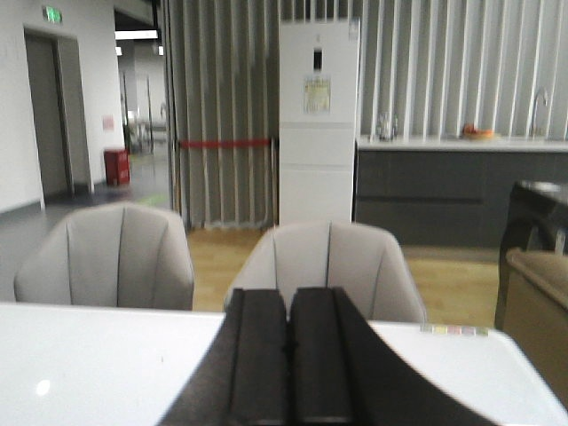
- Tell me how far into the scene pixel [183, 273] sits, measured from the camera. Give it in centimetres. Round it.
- 118cm
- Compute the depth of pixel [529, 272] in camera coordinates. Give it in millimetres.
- 1549mm
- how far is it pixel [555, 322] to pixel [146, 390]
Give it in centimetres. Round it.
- 124cm
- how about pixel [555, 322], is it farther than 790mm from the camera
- yes
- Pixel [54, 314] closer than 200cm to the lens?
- yes
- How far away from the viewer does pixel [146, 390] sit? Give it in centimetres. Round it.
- 73cm
